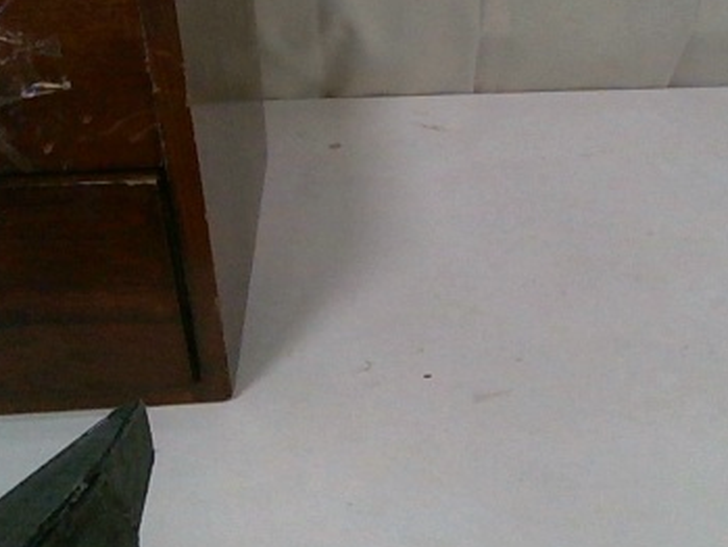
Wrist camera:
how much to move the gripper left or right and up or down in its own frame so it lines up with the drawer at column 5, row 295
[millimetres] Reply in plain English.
Aligning the claw with the drawer at column 5, row 295 in the tool frame takes 170 mm to the left and 117 mm down.
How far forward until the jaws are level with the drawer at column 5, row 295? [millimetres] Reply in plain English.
The approach depth from the fingertips to the drawer at column 5, row 295 is about 198 mm.
